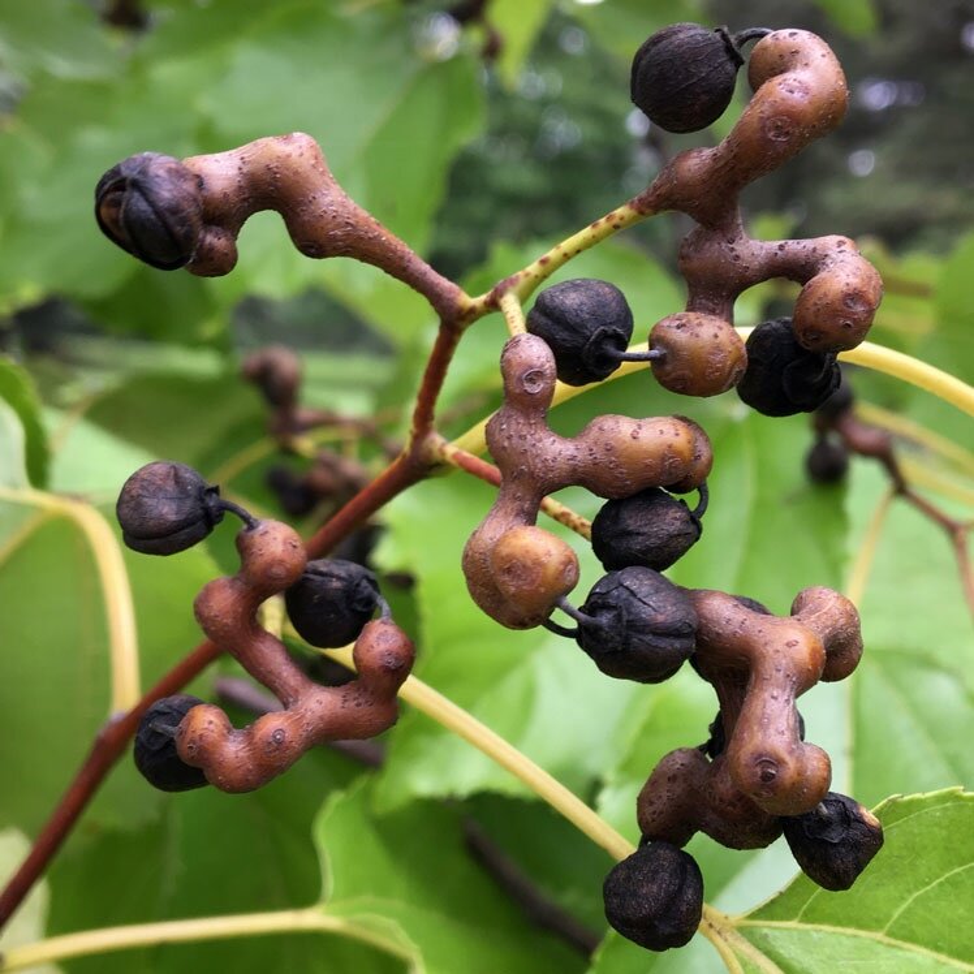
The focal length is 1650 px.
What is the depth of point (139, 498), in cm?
10.8
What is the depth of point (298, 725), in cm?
10.1
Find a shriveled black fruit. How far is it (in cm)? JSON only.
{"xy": [686, 74], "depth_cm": 10.7}
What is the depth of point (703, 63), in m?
0.107
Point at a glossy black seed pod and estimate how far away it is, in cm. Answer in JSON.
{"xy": [637, 625], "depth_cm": 9.7}
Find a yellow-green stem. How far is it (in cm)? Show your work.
Location: (559, 257)
Edge pixels: (464, 317), (650, 210)
Size in the image = √((650 − 464)² + (317 − 210)²) = 215 px
Physical size ≈ 1.4 cm
Distance from the camera = focal length × physical size ÷ size in the image = 1650 × 1.4 ÷ 215 = 10.7 cm
